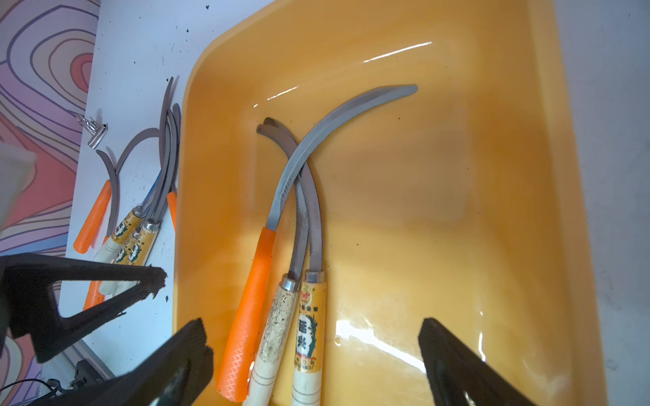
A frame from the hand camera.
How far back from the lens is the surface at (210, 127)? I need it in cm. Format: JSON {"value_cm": 21}
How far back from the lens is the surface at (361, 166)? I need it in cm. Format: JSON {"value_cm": 19}
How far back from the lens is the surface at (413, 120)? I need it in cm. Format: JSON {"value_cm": 17}
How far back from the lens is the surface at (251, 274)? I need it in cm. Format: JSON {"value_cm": 22}
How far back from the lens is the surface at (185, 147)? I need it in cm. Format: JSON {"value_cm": 20}
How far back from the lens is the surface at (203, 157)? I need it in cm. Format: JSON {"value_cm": 21}
